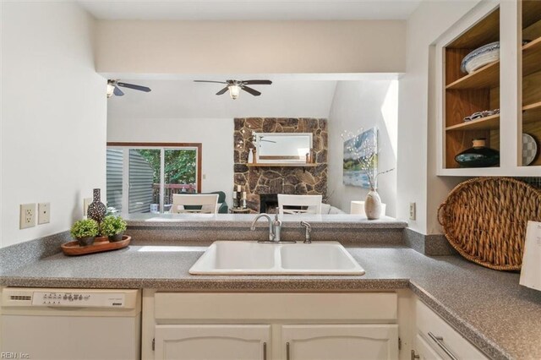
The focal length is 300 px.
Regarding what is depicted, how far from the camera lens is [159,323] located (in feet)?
3.93

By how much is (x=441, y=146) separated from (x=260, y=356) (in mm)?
1273

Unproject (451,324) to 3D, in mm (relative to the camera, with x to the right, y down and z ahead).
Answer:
(559, 445, 911)

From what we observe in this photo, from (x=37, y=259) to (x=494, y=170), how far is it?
203 centimetres

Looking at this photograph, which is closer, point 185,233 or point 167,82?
point 185,233

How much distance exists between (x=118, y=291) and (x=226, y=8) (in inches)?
61.2

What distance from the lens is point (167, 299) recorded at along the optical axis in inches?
46.4

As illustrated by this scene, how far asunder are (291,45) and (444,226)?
1342mm

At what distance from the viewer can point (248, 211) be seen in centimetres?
596

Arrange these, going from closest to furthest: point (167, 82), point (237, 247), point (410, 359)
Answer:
1. point (410, 359)
2. point (237, 247)
3. point (167, 82)

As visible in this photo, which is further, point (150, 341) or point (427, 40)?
point (427, 40)

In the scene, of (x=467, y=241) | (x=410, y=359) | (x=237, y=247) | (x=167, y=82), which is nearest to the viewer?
(x=410, y=359)

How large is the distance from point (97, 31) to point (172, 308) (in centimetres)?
169

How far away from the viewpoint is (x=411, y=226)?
67.6 inches

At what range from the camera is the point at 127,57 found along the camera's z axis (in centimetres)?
182

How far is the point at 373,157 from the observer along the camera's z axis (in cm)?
327

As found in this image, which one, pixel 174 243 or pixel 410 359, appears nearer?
pixel 410 359

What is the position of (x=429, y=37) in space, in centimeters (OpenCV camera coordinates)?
(83, -74, 153)

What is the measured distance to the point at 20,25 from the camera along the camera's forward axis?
128cm

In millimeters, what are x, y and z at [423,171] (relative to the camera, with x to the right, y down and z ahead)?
(806, -47, 1560)

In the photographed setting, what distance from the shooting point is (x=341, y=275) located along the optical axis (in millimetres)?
1223

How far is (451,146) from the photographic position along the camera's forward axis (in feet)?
4.79

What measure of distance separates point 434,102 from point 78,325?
1906 mm
